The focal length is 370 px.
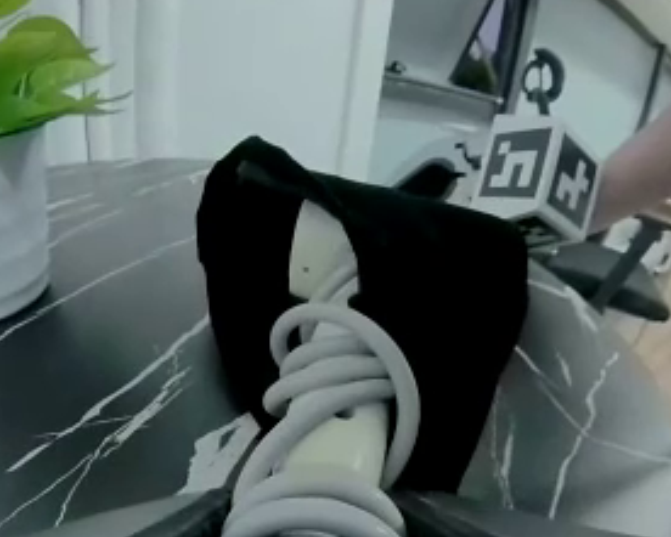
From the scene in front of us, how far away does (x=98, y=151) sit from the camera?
26.06 inches

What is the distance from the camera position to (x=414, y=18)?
1.517 metres

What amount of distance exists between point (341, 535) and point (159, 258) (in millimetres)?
227

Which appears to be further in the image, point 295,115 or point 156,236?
point 295,115

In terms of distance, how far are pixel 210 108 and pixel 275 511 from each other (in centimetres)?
96.2

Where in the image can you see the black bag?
[460,302]

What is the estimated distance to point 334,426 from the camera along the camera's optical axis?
0.101m

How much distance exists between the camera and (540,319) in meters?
0.256

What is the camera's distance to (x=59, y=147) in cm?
60.4

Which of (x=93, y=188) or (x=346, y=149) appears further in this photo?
(x=346, y=149)

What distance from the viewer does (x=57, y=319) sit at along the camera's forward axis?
16.8 cm

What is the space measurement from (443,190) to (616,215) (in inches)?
5.88

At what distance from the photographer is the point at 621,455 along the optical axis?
0.144 m

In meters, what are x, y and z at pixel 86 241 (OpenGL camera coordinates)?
(-0.197, 0.026, -0.257)

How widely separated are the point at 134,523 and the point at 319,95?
3.640ft

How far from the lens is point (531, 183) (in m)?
0.225

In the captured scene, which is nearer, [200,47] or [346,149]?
[200,47]

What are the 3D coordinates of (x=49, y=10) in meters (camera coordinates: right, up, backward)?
(-0.497, 0.490, -0.494)
